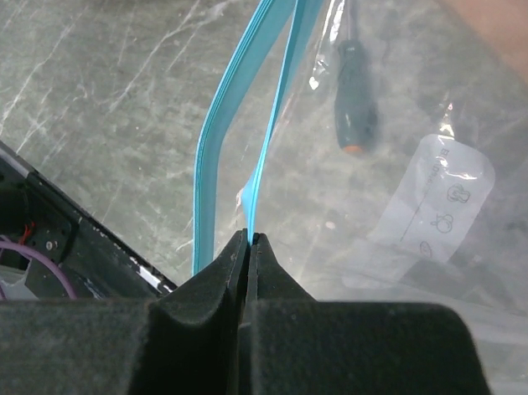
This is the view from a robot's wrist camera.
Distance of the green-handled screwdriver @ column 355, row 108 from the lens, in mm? About 296 mm
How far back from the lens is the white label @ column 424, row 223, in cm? About 27.2 cm
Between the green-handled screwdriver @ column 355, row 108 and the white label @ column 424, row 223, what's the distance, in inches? About 4.2 in
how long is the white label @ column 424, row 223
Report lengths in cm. About 11.5 cm
